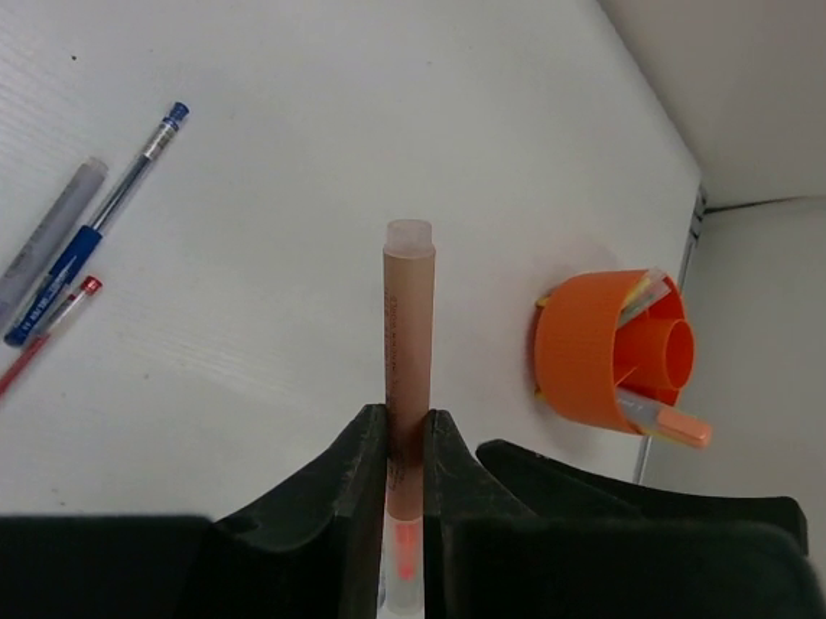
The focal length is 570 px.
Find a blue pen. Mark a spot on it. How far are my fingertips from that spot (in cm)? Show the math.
Where the fingertips would meet: pixel (404, 419), depth ≈ 14.9 cm
Blue pen: pixel (88, 237), depth ≈ 27.1 cm
Ahead = object depth - fingertip depth = 27.1 - 14.9 = 12.2 cm
Right of the fingertips ≈ -15.7 cm
Down from the fingertips ≈ -7.4 cm
Straight-line distance = sqrt(ahead^2 + right^2 + down^2) = sqrt(12.2^2 + (-15.7)^2 + (-7.4)^2) = 21.2 cm
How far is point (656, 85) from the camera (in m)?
0.674
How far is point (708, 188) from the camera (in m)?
0.831
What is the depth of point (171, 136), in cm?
29.7
